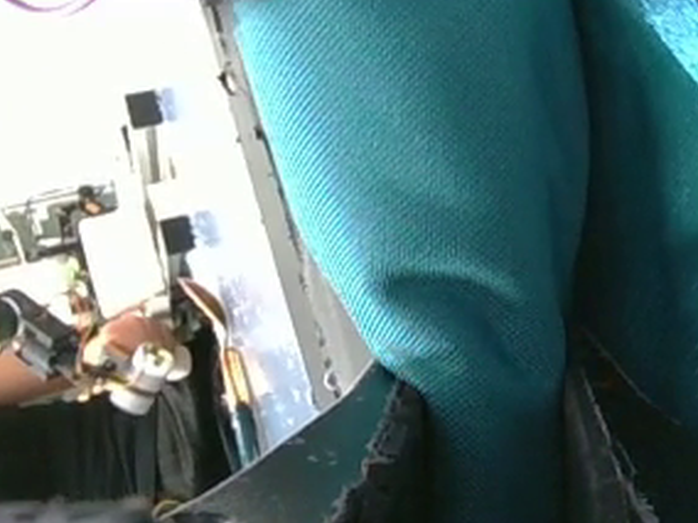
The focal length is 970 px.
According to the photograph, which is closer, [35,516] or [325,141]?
[35,516]

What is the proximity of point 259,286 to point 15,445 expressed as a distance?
28.61 inches

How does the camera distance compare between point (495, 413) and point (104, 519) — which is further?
point (495, 413)

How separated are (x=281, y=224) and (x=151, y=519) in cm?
32.4

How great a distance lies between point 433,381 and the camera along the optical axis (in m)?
0.112

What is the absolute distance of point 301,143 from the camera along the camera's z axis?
0.111 m

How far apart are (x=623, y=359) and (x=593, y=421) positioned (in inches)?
1.09

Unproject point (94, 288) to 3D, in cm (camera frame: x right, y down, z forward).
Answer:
(-26.2, 2.7, 106.9)

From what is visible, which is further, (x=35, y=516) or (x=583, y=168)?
(x=583, y=168)

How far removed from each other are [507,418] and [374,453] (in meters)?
0.027

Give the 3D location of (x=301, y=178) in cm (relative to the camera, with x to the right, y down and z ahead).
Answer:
(-0.5, -1.0, 11.3)

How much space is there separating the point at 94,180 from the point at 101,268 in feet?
6.521

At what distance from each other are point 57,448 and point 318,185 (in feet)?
3.569

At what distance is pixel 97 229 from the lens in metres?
1.084

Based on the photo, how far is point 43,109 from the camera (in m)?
2.952

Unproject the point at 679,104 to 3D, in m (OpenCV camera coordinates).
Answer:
(0.036, -0.017, 0.102)

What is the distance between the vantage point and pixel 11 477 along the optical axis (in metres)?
1.087

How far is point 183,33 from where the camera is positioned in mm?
505

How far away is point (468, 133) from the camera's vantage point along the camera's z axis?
0.352ft

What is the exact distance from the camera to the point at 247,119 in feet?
1.245

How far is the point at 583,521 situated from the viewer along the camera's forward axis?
4.38 inches
